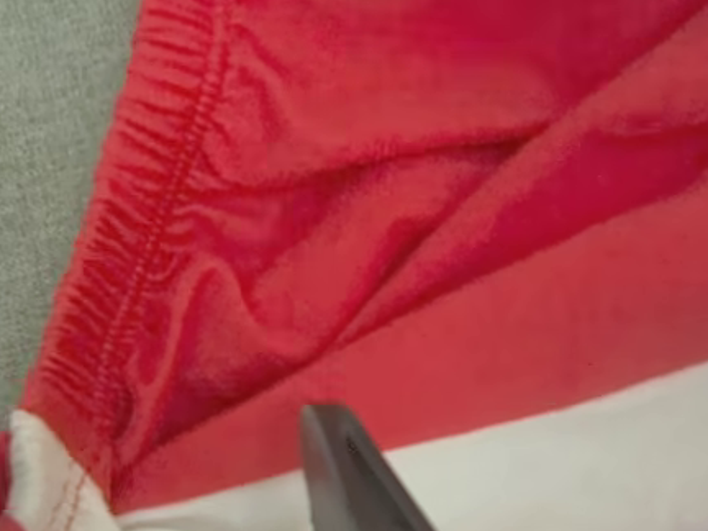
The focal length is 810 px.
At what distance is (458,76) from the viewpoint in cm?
15.1

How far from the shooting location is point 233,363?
0.127 m

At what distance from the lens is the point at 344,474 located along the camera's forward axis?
9.0 centimetres

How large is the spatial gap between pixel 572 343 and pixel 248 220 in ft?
0.179

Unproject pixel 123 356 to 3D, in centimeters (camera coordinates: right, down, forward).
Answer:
(-3.6, 1.4, 12.2)

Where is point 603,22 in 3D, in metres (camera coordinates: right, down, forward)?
(0.042, -0.042, 0.161)

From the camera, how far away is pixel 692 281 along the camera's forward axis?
142 mm

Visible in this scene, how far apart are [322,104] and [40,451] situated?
75 millimetres

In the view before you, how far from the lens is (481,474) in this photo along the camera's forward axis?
0.130 m

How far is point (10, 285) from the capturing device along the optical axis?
0.416ft

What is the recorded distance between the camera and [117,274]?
0.409 feet

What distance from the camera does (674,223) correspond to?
145 mm

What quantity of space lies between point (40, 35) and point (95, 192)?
37mm

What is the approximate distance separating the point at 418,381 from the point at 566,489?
2.8cm

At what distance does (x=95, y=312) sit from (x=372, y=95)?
0.199 ft

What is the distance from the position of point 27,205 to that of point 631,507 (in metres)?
0.110

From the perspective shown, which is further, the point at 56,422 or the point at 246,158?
the point at 246,158

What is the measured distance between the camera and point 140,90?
0.134 metres

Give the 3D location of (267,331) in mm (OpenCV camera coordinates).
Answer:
(-14, 11, 129)
